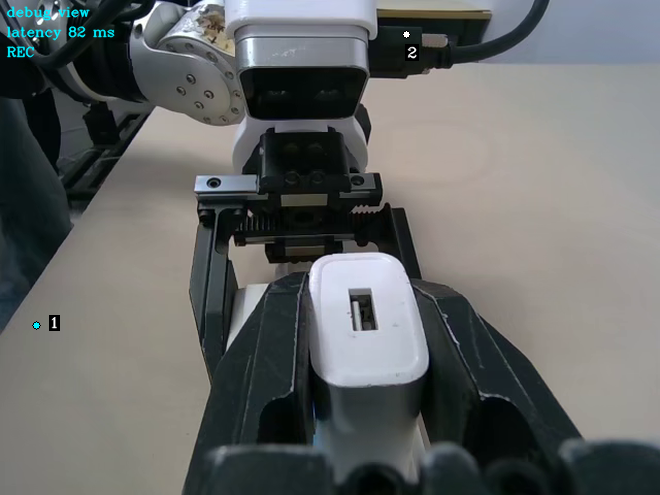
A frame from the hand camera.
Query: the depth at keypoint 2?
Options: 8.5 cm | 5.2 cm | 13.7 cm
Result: 13.7 cm
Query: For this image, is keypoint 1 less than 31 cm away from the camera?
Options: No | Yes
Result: Yes
